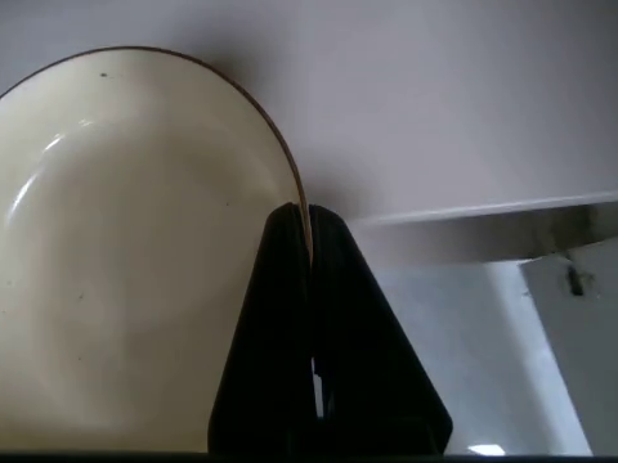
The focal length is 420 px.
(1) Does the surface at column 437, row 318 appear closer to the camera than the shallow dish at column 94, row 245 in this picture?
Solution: no
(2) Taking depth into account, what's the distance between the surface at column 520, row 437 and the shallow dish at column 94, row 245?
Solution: It comes to 588 mm.
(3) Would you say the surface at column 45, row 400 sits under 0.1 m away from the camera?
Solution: no
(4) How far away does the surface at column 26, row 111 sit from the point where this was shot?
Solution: Estimated at 151 mm.
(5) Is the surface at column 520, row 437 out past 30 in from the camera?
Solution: no
